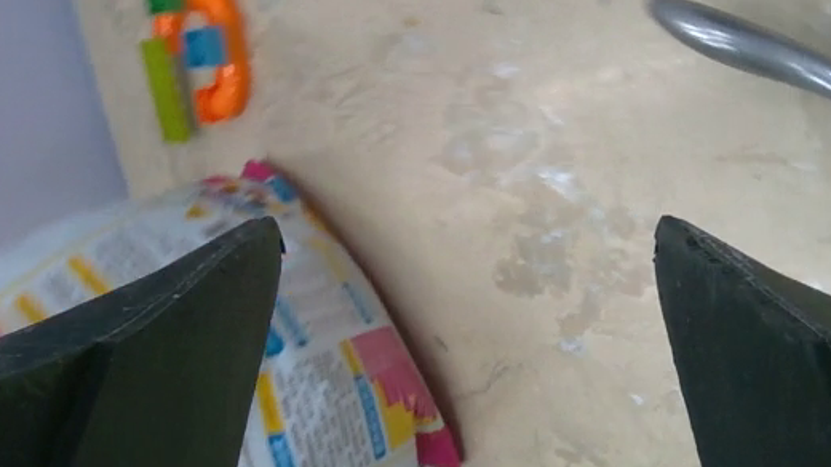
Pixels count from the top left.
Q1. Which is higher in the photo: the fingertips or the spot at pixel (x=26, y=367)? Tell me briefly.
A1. In the photo, the fingertips appear higher than the spot at pixel (x=26, y=367).

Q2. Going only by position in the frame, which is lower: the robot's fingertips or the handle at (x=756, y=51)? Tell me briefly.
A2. The robot's fingertips are lower in the frame.

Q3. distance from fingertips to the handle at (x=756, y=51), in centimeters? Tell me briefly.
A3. Looks like 17.9 cm.

